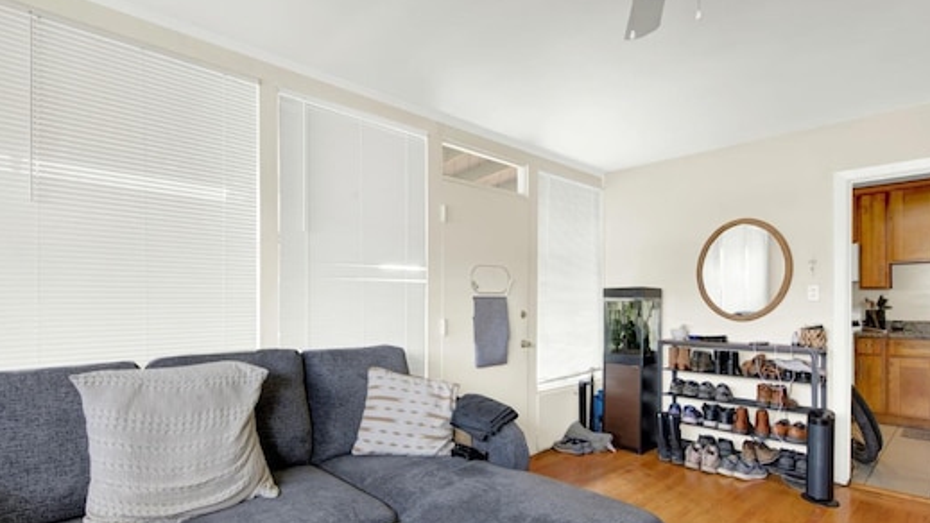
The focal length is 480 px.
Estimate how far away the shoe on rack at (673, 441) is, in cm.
368.0
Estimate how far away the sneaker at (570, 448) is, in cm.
387.9
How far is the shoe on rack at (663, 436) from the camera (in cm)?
370.5
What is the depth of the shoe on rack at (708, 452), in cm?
346.1
